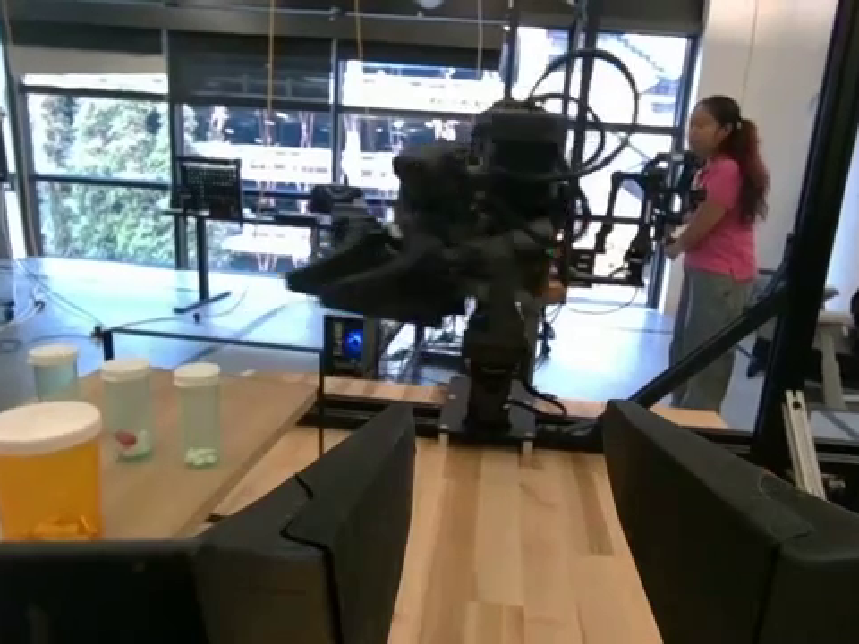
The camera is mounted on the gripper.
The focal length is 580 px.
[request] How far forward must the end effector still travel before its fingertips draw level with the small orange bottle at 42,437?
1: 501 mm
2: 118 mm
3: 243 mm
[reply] 2: 118 mm
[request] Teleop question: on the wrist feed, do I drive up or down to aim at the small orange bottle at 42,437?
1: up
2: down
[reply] 2: down
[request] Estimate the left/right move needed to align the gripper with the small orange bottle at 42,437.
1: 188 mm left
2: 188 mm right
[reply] 1: 188 mm left
